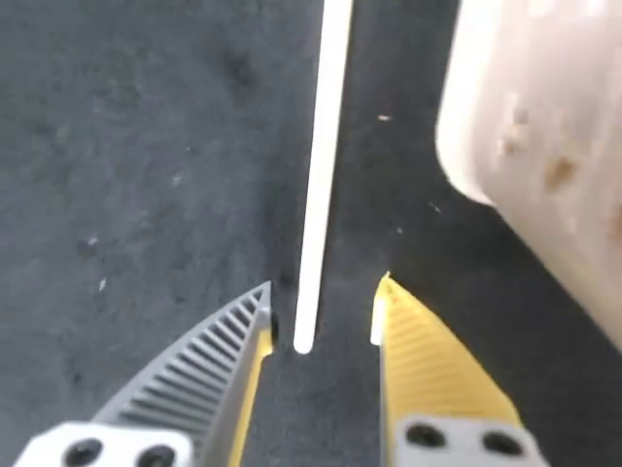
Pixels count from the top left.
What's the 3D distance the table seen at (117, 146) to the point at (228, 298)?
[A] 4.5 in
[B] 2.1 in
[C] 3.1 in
[B]
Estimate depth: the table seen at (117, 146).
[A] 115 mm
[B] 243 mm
[A]
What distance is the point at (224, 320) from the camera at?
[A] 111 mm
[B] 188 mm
[A]
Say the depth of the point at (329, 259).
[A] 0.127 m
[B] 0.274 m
[A]
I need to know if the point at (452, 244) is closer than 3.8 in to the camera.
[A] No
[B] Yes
[A]
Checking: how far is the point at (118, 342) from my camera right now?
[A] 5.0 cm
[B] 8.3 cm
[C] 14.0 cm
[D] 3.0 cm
[C]
